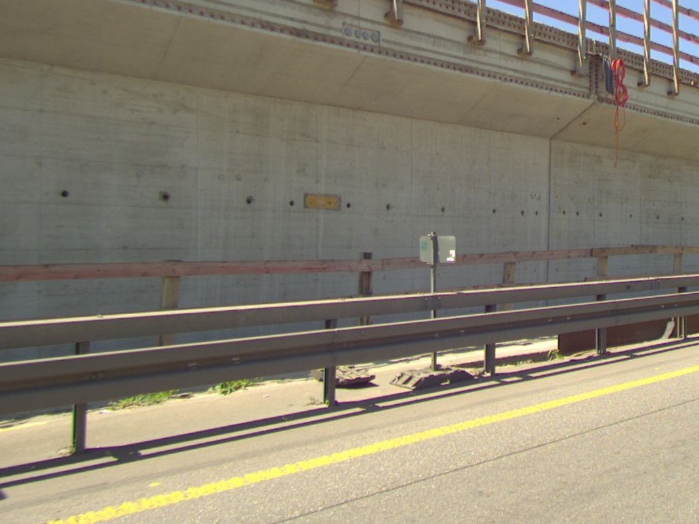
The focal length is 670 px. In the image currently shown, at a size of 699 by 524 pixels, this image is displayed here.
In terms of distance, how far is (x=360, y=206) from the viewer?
10.4 m

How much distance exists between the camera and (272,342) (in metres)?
9.71

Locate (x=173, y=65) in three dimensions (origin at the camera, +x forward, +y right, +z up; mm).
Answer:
(8625, -2131, 2341)

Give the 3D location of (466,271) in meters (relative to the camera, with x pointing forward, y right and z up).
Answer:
(11.56, 2.04, -0.15)

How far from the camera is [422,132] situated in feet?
36.0

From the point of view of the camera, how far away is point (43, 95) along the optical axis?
815 centimetres

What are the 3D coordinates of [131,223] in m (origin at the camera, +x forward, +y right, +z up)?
(8.71, -2.61, 0.47)

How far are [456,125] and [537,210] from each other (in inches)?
97.2

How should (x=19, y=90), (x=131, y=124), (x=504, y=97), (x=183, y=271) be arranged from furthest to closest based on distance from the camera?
1. (x=504, y=97)
2. (x=131, y=124)
3. (x=19, y=90)
4. (x=183, y=271)

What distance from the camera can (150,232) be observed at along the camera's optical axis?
29.0 ft

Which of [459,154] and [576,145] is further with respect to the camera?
[576,145]

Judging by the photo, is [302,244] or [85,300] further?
[302,244]

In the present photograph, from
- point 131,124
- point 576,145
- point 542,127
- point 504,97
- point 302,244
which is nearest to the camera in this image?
point 131,124

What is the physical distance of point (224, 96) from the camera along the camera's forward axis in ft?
30.3

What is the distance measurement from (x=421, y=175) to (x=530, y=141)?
2.72 metres

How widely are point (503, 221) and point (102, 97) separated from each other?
6.81m

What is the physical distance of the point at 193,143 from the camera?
357 inches

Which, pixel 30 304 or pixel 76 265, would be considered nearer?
pixel 76 265

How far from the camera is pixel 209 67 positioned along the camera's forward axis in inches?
347

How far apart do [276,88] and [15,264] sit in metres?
4.21

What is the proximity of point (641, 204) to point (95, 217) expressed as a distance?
1123cm

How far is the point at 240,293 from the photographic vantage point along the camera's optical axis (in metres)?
9.43

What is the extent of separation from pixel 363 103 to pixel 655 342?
5.43 m
